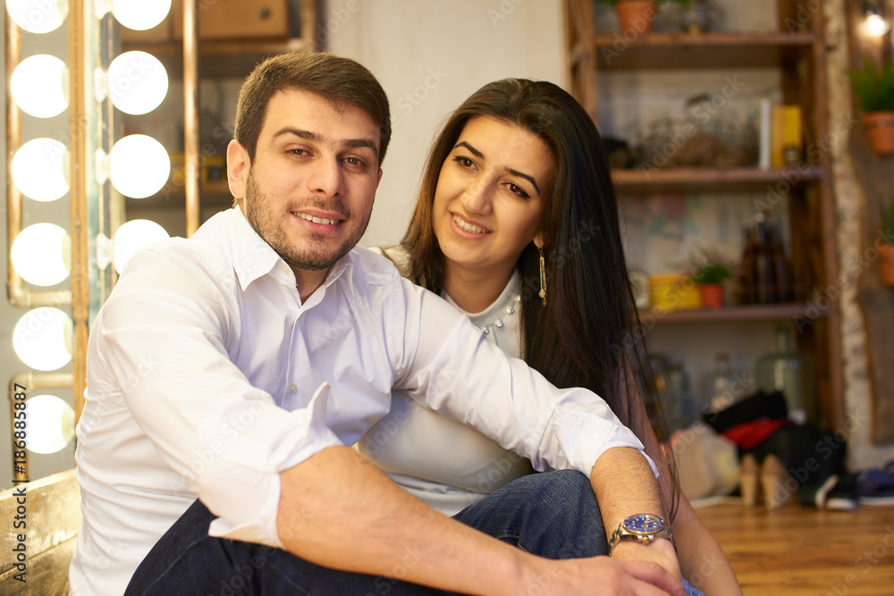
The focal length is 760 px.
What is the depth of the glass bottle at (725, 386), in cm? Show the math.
Opposite edges: (723, 352), (723, 408)
Real size ≈ 23.5 cm
Size in the image = 408 − 352 = 56 px
Depth = focal length × real size ÷ size in the image = 760 × 23.5 ÷ 56 = 318.9 cm
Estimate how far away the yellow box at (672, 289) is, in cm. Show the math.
Opposite edges: (649, 292), (700, 292)
Real size ≈ 19.6 cm
Size in the image = 700 − 649 = 51 px
Depth = focal length × real size ÷ size in the image = 760 × 19.6 ÷ 51 = 292.1 cm
